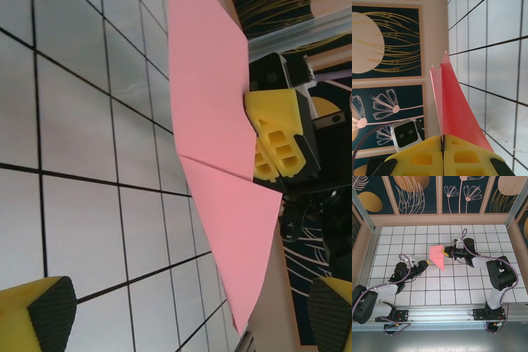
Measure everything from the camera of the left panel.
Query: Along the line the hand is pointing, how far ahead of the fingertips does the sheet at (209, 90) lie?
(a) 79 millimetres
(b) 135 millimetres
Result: a
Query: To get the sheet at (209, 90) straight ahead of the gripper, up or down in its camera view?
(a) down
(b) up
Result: b
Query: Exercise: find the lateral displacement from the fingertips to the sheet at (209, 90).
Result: right 8 millimetres
